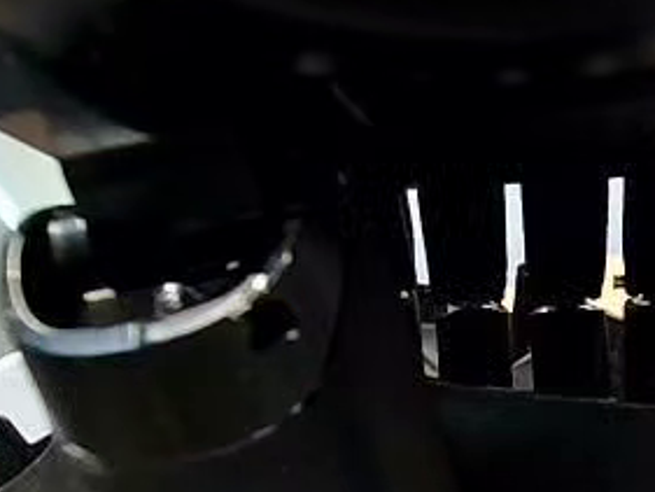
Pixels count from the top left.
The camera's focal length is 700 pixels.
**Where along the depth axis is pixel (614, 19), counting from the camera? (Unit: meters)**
About 0.054 meters

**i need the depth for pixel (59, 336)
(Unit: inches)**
About 2.5 inches

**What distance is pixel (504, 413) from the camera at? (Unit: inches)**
About 3.3 inches

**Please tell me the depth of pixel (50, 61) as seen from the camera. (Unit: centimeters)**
About 6.7 centimeters

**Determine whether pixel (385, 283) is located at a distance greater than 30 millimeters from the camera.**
Yes

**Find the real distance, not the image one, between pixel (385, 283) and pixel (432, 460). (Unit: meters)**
About 0.020 meters

